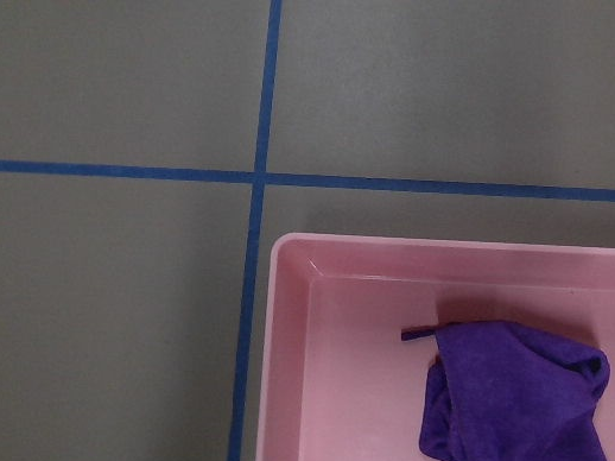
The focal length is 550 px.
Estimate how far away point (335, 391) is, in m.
0.429
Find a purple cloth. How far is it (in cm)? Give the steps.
Pixel: (513, 391)
Opposite edges: (429, 456), (596, 434)
Span in the image = √((596 - 429)² + (456 - 434)²) = 168 px
Actual span ≈ 12.3 cm
Depth = focal length × actual span / span in the image = 550 × 12.3 / 168 = 40.3 cm
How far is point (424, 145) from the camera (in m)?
0.459
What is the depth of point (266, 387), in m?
0.332
